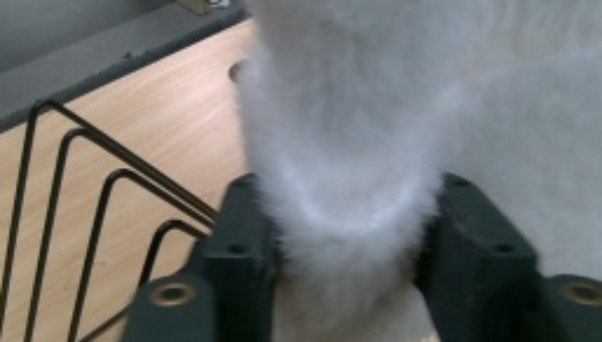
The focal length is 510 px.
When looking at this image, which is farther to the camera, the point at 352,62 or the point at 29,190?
the point at 29,190

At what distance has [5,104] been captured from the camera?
1.390m

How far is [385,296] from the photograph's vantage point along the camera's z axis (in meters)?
0.101

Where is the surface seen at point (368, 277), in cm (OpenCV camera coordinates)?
(1.3, 2.0, 9.5)

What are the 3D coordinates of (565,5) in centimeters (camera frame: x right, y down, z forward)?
(5.1, -3.2, 9.9)

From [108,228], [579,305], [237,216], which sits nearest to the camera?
[579,305]

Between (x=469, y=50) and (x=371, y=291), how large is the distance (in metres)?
0.050

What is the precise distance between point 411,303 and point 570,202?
0.045m

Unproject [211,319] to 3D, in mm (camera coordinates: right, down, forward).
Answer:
(-12, 19, 65)

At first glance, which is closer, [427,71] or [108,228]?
[427,71]

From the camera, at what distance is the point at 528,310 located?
74mm

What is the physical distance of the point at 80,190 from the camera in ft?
1.340

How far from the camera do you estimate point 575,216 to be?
119mm

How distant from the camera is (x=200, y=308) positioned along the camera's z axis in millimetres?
67

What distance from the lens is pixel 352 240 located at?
0.301 ft

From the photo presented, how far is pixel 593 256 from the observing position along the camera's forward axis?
0.125 metres

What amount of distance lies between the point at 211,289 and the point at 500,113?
7.1 cm

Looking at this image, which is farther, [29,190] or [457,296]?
[29,190]

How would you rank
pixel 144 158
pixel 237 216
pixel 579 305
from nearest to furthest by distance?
pixel 579 305
pixel 237 216
pixel 144 158

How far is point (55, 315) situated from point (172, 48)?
1.401 metres

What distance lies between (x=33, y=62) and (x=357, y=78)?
1.689 m

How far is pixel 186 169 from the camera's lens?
0.429 m
